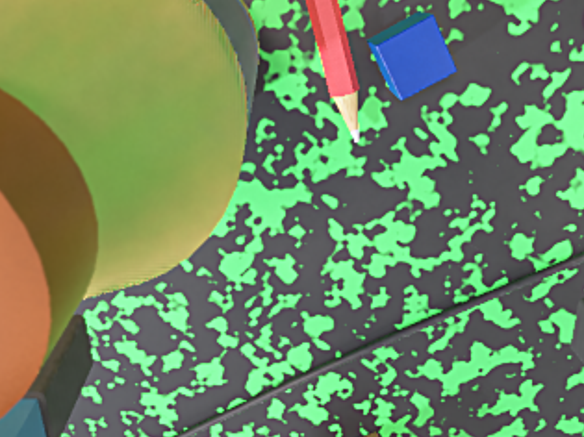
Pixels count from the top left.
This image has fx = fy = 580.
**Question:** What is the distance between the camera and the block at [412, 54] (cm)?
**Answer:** about 17.1 cm

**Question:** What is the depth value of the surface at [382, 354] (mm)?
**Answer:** about 234 mm

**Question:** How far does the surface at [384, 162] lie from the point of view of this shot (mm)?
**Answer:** about 203 mm

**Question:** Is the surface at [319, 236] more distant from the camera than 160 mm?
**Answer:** yes

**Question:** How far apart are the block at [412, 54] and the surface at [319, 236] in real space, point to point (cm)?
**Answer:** about 7.3 cm

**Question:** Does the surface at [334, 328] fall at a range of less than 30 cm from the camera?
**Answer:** yes

